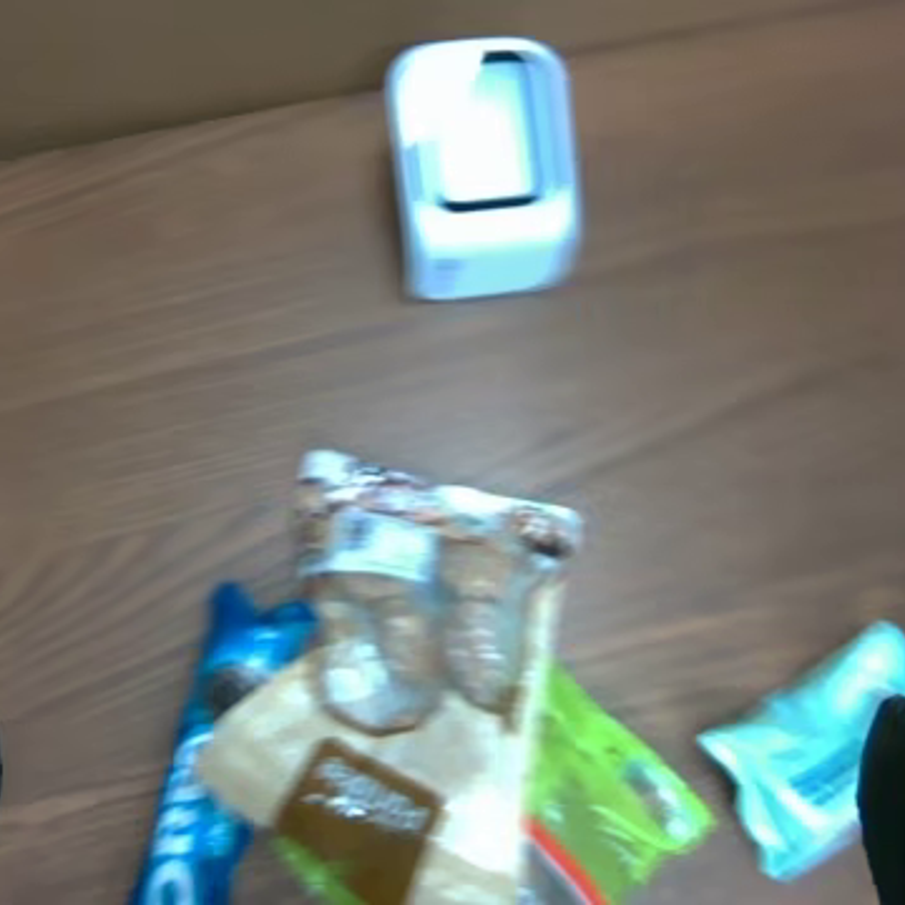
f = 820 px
(1) how far to the green packet located at (619, 818) from the fingertips
[inches] Just the number.
Solution: 14.3
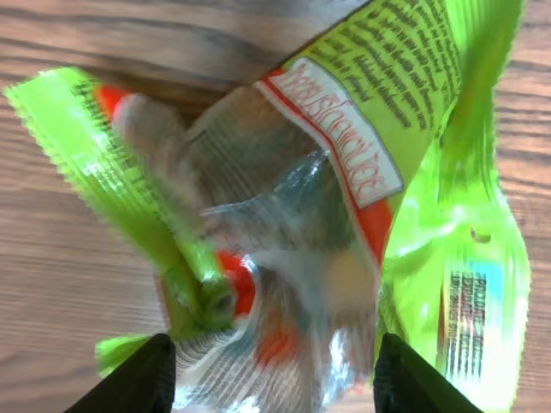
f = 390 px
(2) how far to the pale green packet located at (456, 266) from the fingertips
[inches] Just the number.
Solution: 3.2
